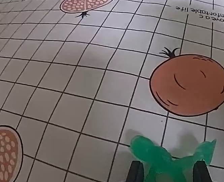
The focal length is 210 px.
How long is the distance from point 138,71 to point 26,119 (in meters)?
0.10

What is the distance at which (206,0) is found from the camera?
23.1 cm

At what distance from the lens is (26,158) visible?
14.2 cm

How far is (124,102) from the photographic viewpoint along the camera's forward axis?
157 millimetres

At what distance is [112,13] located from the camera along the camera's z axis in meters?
0.23

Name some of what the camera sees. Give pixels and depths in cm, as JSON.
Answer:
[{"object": "pomegranate-print tablecloth", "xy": [66, 85], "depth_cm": 17.5}]

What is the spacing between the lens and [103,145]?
0.458 feet

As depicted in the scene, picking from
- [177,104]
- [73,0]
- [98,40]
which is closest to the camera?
[177,104]

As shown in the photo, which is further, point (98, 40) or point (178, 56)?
point (98, 40)

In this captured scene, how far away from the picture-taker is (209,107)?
144 mm

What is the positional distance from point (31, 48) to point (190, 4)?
7.51 inches

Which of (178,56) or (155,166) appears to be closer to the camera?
(155,166)

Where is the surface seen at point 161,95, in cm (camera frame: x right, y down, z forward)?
(3.8, 0.3, 15.6)

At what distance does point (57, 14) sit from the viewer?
24.6 centimetres

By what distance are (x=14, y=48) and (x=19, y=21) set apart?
59mm

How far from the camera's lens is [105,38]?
0.20 metres

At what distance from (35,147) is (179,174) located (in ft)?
0.35

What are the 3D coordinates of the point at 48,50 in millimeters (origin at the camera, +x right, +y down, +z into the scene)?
(-67, -42, 206)
